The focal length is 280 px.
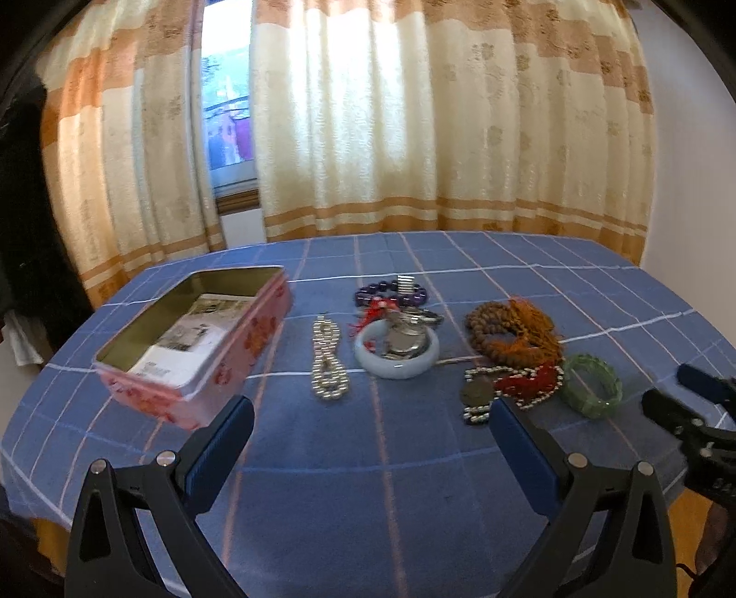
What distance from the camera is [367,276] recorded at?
38.7 centimetres

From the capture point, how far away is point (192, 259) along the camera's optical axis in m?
0.525

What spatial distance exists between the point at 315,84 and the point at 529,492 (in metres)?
0.910

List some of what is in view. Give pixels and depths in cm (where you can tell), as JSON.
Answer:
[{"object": "open pink tin", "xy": [198, 341], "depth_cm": 27.1}, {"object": "pale bangle", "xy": [397, 354]}, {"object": "pearl strand", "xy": [328, 364]}, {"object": "counter", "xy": [322, 483], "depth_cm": 14.1}]

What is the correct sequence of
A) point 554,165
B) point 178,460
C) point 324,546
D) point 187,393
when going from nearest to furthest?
point 178,460
point 324,546
point 187,393
point 554,165

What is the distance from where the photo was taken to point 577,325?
0.848 ft

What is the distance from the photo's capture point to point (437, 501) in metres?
0.127

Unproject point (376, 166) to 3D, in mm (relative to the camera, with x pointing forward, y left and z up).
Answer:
(761, -19, 450)

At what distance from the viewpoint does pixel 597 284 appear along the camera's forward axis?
1.136 ft

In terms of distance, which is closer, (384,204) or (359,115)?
(359,115)

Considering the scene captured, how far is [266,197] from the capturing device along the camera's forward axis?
760mm

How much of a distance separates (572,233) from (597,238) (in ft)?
0.509

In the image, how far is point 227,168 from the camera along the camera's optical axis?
2.758ft

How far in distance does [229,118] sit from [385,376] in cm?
162.0

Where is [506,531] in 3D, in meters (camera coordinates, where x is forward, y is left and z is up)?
(0.104, -0.072, -0.112)

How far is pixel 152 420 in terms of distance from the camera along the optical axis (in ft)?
0.565

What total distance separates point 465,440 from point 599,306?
0.979 ft

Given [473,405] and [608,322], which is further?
[608,322]
